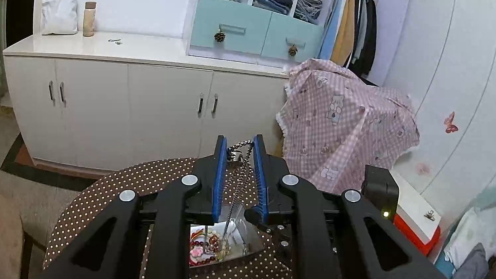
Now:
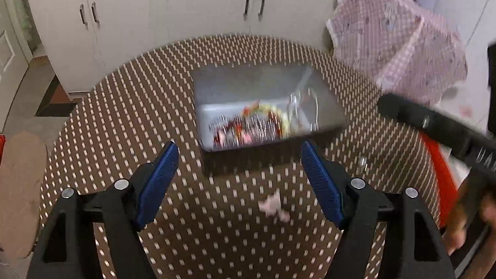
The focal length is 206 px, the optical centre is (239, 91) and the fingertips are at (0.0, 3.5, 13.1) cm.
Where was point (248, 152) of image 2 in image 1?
[196, 266]
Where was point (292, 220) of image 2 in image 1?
out of view
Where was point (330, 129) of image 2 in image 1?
[256, 252]
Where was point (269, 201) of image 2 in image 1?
out of view
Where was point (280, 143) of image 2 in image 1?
[219, 263]
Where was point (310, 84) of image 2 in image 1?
[241, 216]
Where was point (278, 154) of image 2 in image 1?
[218, 265]
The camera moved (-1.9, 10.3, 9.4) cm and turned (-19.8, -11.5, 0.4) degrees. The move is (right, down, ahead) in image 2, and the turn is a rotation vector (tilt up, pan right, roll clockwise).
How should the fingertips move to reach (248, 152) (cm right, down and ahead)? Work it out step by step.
Same point in image 1: (196, 266)
Lens distortion: too large to triangulate
Depth by eye ≈ 16.4 cm
Right of the camera ≈ 0.7 cm
Down from the camera ≈ 5.1 cm
Offset = (right, down, depth) - fingertips = (0.7, 5.1, 16.4) - (0.0, 3.5, 13.1) = (0.7, 1.6, 3.3) cm
If I closed now, would that point be between the fingertips? no
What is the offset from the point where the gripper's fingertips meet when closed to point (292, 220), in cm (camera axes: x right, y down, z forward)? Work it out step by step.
Same point in image 1: out of view, so can't triangulate
Depth by eye ≈ 16.6 cm
Right of the camera ≈ 5.2 cm
Down from the camera ≈ 12.7 cm
Offset = (right, down, depth) - fingertips = (5.2, 12.7, 16.6) - (0.0, 3.5, 13.1) = (5.2, 9.2, 3.5) cm
If I closed now, would that point be between the fingertips? no
